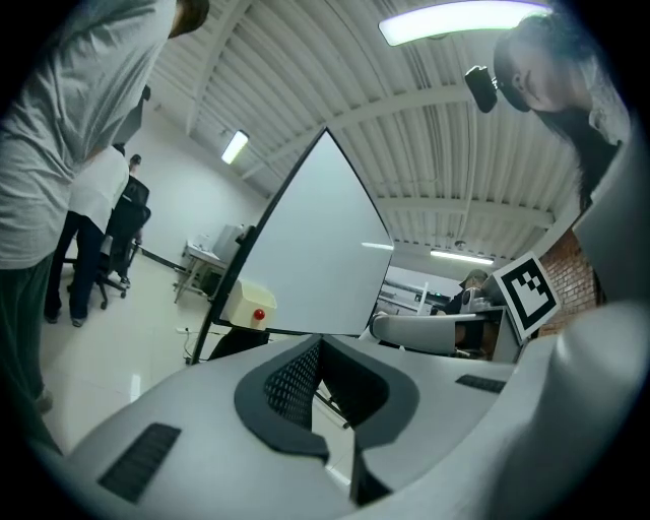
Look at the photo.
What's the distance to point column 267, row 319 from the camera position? About 0.423 m.
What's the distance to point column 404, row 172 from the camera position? About 1.920 m.
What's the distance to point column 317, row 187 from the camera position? About 0.615 m.
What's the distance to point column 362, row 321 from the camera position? About 1.199 m.
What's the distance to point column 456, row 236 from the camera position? About 2.509 m.
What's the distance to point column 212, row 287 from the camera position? About 2.526 m.
